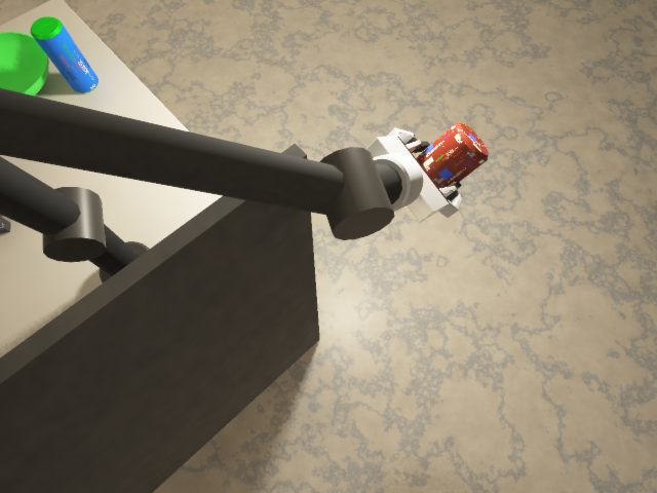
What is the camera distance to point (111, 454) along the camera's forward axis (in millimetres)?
701

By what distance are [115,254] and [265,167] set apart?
325mm

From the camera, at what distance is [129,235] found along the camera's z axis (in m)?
0.706

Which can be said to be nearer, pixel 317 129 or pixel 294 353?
pixel 294 353

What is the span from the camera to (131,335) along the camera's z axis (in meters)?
0.451

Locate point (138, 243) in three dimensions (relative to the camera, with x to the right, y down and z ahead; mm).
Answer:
(-304, -4, 663)

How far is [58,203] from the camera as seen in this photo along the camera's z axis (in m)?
0.460

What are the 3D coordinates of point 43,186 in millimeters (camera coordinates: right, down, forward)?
(-307, -65, 446)

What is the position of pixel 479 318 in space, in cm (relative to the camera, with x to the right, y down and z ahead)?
(53.5, 25.6, 146.6)

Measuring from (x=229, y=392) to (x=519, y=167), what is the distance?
1.421 meters

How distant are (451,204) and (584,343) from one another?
1.196 m

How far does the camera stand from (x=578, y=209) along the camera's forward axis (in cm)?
163.9

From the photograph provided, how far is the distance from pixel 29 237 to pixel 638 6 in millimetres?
2759

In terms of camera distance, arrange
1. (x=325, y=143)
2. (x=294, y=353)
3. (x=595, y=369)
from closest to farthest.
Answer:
(x=294, y=353), (x=595, y=369), (x=325, y=143)

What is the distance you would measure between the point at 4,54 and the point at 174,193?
49.4 centimetres

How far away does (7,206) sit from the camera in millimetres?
414

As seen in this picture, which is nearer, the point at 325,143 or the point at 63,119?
the point at 63,119

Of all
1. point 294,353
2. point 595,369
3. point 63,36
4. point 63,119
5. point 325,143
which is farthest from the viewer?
point 325,143

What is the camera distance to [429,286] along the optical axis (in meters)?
1.512

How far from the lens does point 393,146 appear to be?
538 mm

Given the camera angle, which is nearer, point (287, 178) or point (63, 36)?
point (287, 178)

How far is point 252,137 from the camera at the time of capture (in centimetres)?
176.3

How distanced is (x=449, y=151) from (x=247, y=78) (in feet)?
4.998
